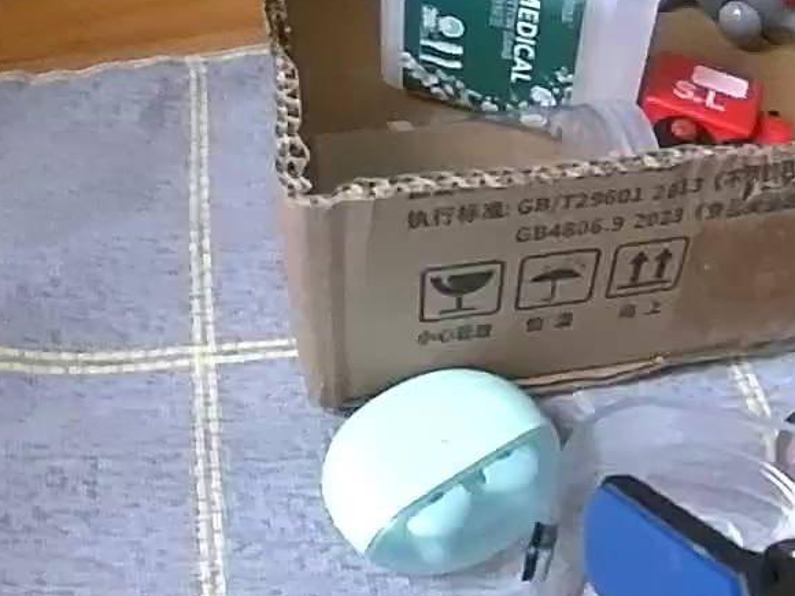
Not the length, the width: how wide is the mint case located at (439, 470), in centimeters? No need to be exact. Looks like 6 centimeters.
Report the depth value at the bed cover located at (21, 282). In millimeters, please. Depth: 312 millimeters.
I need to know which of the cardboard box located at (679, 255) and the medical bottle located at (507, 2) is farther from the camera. The medical bottle is deeper.
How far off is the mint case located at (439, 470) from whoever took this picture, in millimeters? Maybe 233 millimeters.
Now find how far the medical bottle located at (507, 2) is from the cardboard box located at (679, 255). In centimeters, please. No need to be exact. Around 9 centimeters, point to point.
